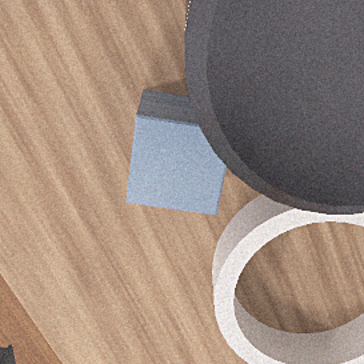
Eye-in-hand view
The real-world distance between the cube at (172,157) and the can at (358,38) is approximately 0.111 m.
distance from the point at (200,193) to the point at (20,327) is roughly 0.973 m
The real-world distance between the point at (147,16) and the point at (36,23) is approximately 0.042 m.
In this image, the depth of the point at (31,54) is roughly 0.226 m.
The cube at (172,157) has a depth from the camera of 0.206 m.
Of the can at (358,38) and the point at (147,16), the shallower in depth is the can at (358,38).
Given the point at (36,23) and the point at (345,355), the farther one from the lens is the point at (345,355).
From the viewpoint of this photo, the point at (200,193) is 0.212 m away.
